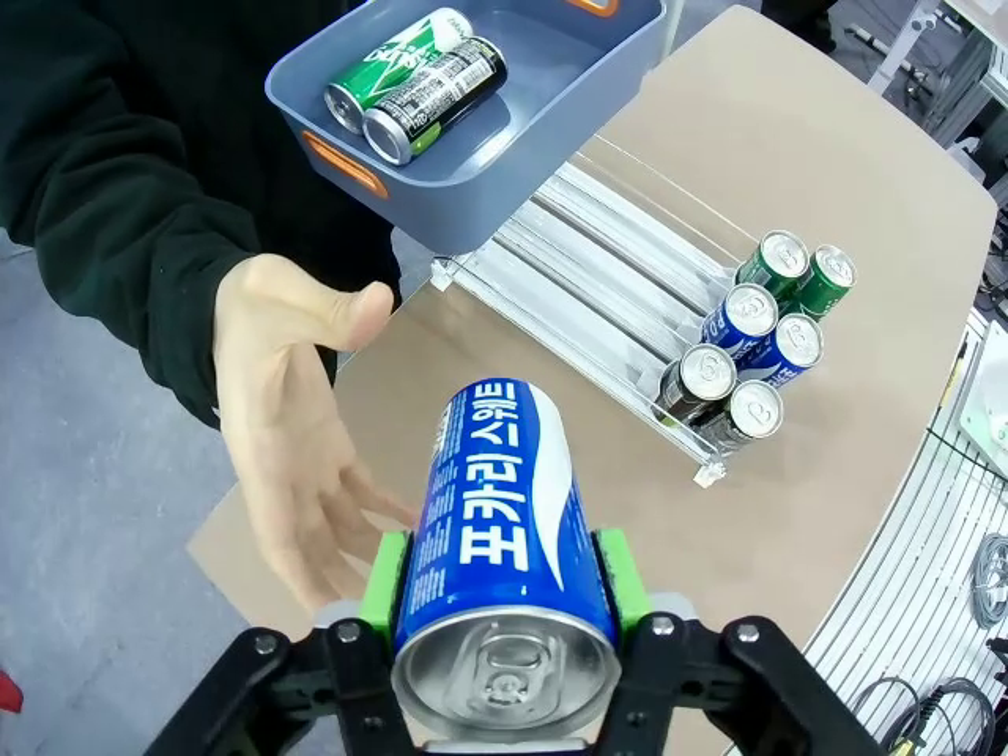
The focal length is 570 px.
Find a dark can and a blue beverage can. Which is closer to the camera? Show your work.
Dark can: pixel (421, 109), depth ≈ 38.6 cm
Blue beverage can: pixel (506, 630), depth ≈ 10.4 cm
Compare the depths: 10.4 < 38.6
Closer: blue beverage can
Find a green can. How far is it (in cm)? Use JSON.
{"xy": [830, 276], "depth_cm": 47.8}
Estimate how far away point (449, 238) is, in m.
0.379
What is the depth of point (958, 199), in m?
0.689
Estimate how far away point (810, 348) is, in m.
0.464
